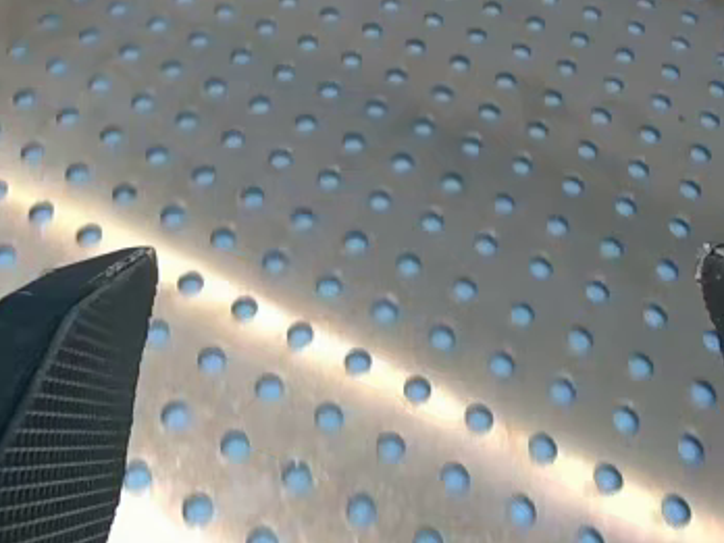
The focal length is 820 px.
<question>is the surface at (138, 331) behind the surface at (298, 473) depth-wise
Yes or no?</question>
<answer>no</answer>
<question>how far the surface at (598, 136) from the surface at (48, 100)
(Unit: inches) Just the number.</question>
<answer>6.8</answer>
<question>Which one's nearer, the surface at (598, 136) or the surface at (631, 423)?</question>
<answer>surface at (631, 423)</answer>
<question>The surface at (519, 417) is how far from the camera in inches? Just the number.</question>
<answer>8.4</answer>
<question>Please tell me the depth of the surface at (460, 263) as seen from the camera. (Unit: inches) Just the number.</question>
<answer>9.2</answer>
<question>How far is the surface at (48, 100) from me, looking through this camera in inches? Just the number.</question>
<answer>9.8</answer>
